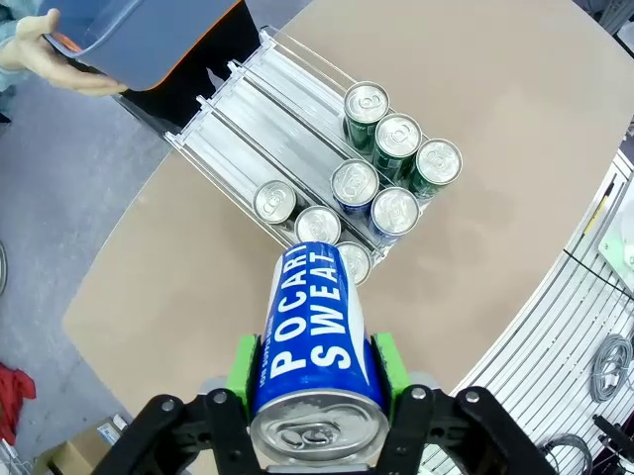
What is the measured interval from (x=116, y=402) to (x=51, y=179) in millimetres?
1264

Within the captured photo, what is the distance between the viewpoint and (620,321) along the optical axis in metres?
0.570

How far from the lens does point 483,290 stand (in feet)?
1.606

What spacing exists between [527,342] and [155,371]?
700 mm

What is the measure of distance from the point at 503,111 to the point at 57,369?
87.92 inches

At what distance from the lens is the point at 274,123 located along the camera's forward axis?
532mm

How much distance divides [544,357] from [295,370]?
697 millimetres

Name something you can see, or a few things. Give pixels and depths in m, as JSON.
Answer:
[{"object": "can", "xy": [312, 332], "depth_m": 0.130}, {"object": "lanes", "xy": [260, 127], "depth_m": 0.535}]

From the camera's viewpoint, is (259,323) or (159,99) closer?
(259,323)

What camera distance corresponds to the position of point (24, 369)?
1.555 m

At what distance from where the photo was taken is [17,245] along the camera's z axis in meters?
1.596

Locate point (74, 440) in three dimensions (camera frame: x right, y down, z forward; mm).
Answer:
(-1107, 916, 1161)

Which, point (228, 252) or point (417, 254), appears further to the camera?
point (228, 252)

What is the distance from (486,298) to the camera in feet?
1.602

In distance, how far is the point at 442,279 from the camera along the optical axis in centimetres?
49.8

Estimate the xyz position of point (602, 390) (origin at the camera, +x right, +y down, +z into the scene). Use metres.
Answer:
(0.632, 0.334, 0.554)

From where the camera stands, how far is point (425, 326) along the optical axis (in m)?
0.498

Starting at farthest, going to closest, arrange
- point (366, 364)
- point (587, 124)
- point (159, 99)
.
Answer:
point (159, 99), point (587, 124), point (366, 364)
